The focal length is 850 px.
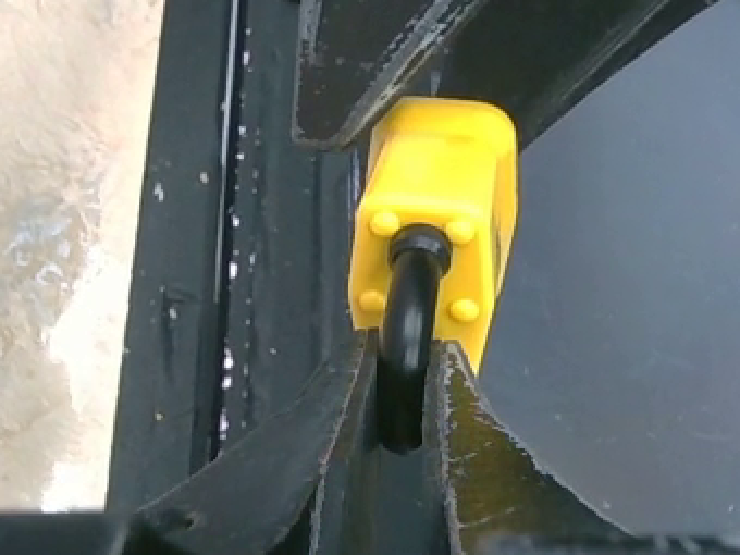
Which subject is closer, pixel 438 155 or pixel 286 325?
pixel 438 155

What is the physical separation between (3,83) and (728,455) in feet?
1.445

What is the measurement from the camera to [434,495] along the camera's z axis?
83 mm

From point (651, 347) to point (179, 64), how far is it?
0.313 meters

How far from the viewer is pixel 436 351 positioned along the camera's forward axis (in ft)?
0.431

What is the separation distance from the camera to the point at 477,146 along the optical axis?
0.154 m

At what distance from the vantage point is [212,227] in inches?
15.14

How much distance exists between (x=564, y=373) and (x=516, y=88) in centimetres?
30.4

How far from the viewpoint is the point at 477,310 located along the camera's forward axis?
15.1cm

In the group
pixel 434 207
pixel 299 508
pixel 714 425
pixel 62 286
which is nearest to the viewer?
pixel 299 508

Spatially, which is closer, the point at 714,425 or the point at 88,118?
the point at 88,118

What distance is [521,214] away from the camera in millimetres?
480

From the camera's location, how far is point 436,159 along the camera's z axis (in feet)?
0.494

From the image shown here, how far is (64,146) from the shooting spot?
359mm

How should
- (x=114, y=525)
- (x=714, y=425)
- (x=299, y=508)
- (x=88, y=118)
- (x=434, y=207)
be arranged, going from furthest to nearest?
(x=714, y=425)
(x=88, y=118)
(x=434, y=207)
(x=299, y=508)
(x=114, y=525)

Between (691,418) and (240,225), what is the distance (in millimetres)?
295

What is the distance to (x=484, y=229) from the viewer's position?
5.66 inches

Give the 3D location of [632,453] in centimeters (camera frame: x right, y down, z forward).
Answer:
(14.5, 9.7, 46.4)

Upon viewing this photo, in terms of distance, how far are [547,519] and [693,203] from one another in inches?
21.87

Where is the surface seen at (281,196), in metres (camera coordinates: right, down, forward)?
(-0.041, -0.038, 0.402)

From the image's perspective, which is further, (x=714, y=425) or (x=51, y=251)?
(x=714, y=425)

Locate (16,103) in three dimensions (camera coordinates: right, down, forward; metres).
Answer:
(-0.143, -0.071, 0.354)

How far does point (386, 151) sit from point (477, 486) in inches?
3.25
